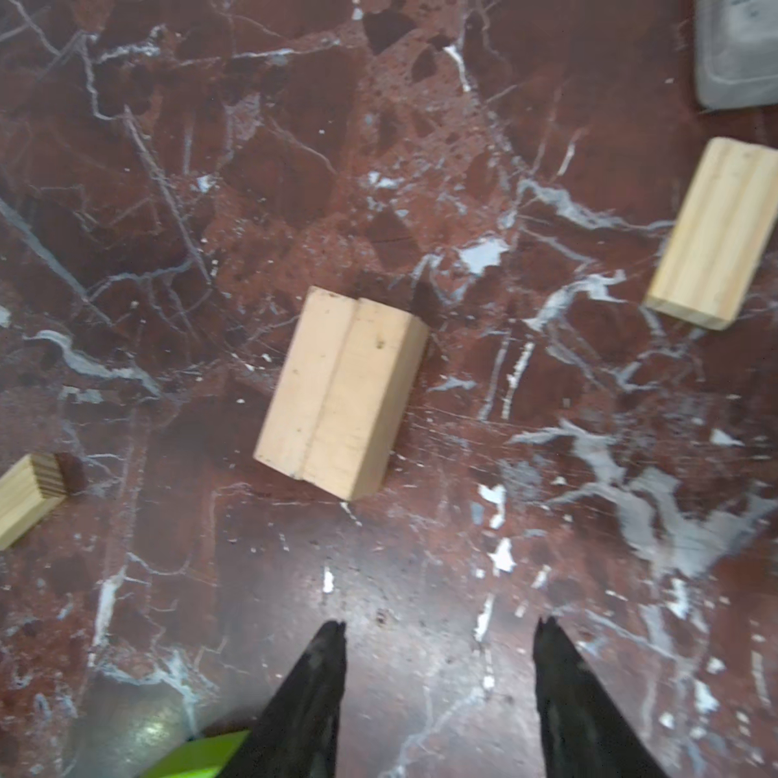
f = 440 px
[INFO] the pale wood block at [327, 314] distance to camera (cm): 18.8
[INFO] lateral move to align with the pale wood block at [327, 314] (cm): left: 4.3
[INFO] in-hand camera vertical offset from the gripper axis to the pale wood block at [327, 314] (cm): up: 3.0
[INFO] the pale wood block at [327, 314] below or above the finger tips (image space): above
